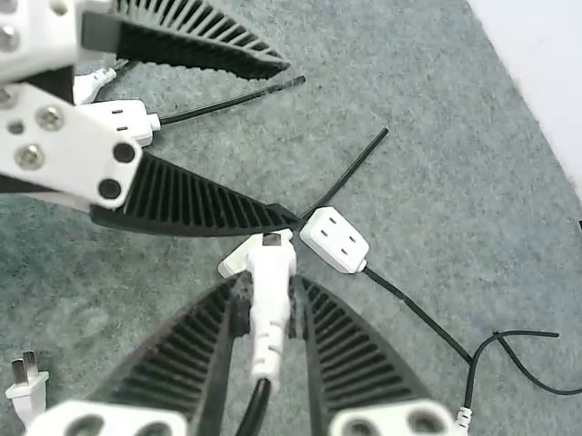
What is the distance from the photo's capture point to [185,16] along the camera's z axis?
13.0 centimetres

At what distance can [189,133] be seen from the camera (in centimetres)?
30.1

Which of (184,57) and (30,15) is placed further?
(184,57)

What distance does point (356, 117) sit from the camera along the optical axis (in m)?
0.36

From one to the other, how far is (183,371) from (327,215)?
219mm

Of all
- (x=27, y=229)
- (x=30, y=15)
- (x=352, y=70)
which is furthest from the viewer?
(x=352, y=70)

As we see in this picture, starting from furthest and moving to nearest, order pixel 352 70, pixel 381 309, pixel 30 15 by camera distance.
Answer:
pixel 352 70 → pixel 381 309 → pixel 30 15

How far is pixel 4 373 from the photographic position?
231 millimetres

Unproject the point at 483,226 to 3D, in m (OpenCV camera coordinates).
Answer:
(0.169, 0.007, 0.378)

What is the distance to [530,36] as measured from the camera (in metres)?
0.41

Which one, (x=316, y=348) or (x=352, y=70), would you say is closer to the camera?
(x=316, y=348)

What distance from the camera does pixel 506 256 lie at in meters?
0.38

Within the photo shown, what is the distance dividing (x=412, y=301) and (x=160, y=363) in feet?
0.90

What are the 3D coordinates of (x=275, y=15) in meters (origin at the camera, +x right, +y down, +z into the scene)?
(-0.021, -0.174, 0.353)

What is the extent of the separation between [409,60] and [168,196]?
1.123 feet

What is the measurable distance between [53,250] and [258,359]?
20.2 cm

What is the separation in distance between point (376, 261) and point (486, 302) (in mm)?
112

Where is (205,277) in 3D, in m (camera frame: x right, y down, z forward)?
(-0.065, 0.040, 0.281)

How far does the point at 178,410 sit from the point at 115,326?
0.661 feet

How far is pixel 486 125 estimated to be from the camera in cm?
41.1

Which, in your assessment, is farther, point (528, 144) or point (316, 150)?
point (528, 144)

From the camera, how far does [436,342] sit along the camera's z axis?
13.05 inches

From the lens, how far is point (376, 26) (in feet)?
1.28
